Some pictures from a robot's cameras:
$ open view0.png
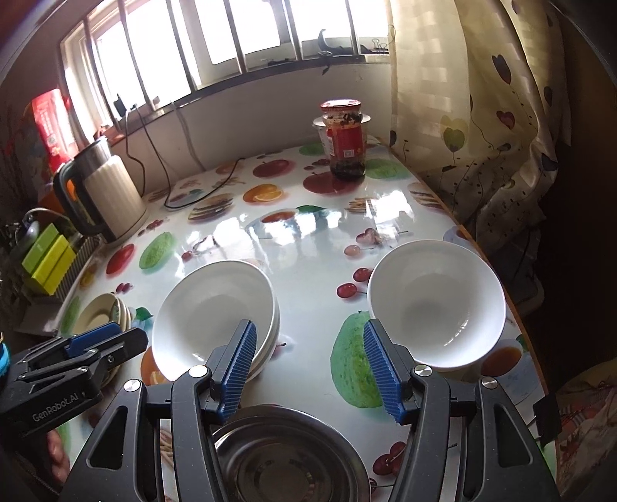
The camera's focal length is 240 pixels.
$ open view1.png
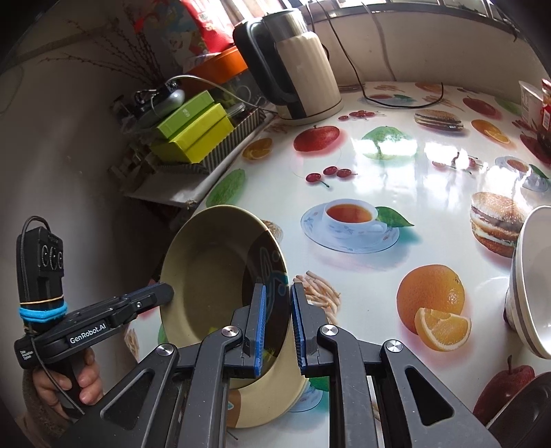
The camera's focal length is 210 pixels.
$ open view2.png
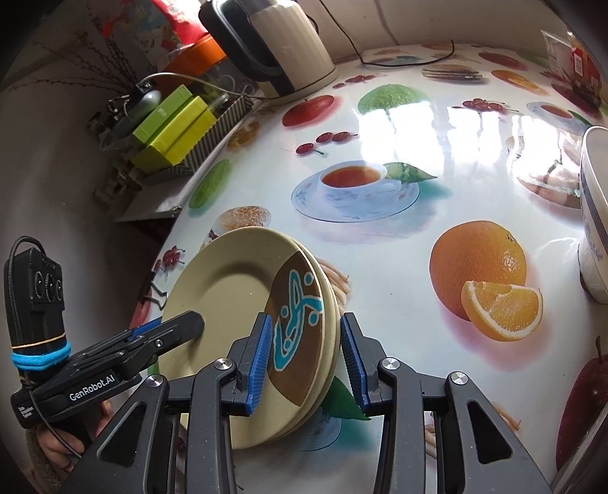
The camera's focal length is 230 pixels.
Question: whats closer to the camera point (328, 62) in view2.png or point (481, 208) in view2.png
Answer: point (481, 208) in view2.png

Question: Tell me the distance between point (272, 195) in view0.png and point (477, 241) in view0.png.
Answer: 434 millimetres

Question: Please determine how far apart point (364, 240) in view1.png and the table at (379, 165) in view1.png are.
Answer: 113 millimetres

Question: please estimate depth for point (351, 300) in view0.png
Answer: 232 millimetres

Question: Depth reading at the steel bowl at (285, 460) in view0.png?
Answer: 135 millimetres

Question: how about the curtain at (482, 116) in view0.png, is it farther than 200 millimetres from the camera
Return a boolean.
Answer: true

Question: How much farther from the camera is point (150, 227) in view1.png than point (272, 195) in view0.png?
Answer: 545 millimetres

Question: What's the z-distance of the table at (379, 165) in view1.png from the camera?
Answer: 238 millimetres

